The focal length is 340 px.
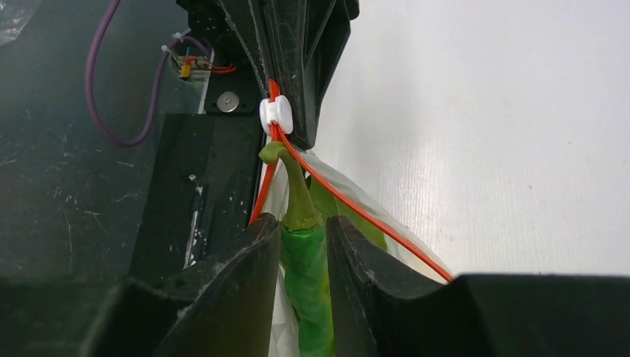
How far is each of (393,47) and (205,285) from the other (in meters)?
0.437

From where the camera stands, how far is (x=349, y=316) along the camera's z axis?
0.272 feet

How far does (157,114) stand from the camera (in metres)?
0.453

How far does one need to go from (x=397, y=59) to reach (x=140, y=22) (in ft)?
1.257

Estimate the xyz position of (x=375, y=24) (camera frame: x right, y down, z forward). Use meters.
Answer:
(0.081, -0.207, 0.457)

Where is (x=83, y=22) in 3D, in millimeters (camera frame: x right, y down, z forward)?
(-361, -243, 520)

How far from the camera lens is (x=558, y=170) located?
14.60 inches

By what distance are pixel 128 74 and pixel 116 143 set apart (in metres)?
0.109

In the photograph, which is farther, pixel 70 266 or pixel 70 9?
pixel 70 9

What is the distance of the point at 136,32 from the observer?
1.646 feet

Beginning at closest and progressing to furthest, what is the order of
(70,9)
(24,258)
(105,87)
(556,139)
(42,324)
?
(42,324) → (556,139) → (24,258) → (105,87) → (70,9)

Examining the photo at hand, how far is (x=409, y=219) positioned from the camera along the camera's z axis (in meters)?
0.374

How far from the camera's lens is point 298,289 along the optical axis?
167mm

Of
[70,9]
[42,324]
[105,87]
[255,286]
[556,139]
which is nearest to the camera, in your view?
[42,324]

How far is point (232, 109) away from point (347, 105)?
0.146m

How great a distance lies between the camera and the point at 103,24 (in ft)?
1.662

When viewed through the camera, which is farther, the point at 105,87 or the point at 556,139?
the point at 105,87

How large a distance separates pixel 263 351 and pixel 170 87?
0.442m

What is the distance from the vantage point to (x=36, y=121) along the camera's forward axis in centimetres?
47.4

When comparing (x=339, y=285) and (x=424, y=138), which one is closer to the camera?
(x=339, y=285)

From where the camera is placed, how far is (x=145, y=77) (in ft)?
1.557

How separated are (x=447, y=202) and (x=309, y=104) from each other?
10.72 inches

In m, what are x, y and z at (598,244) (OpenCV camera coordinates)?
(0.283, 0.066, 0.344)
